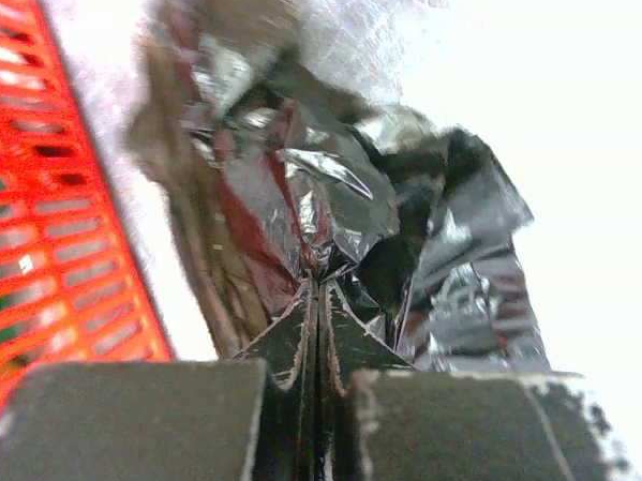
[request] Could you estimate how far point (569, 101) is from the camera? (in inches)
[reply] 6.6 inches
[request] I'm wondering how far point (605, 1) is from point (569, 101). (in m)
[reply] 0.037 metres
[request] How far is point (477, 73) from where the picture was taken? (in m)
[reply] 0.180 metres
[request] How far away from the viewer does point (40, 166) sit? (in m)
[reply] 0.239 metres
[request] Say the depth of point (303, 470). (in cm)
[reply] 6.9 centimetres
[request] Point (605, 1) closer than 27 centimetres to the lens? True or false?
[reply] true
